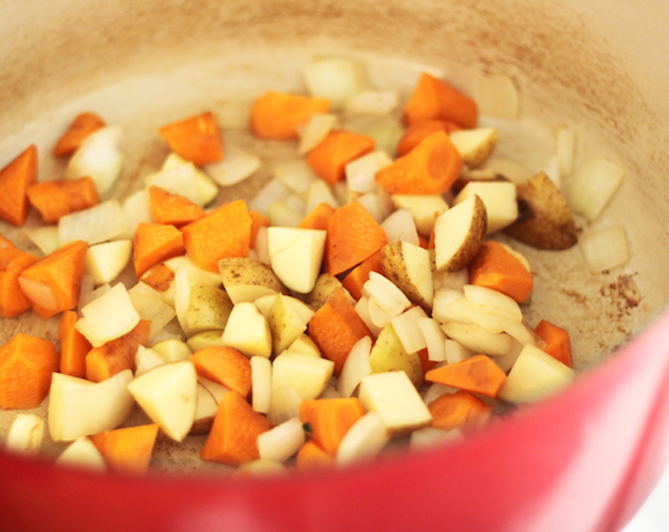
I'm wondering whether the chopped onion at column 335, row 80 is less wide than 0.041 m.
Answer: Yes.
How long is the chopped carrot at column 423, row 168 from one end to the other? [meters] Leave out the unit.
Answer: 0.028
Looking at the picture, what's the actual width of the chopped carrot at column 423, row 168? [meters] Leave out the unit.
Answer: 0.017
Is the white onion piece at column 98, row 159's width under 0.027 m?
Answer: Yes.
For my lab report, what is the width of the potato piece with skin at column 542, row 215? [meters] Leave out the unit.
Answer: 0.022
